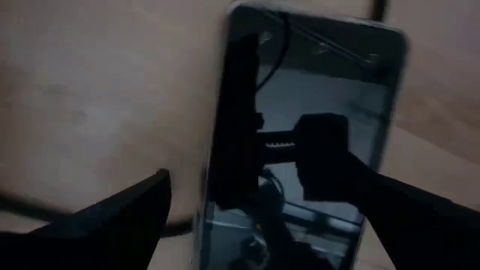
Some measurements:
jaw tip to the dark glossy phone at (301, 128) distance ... 2.7 cm
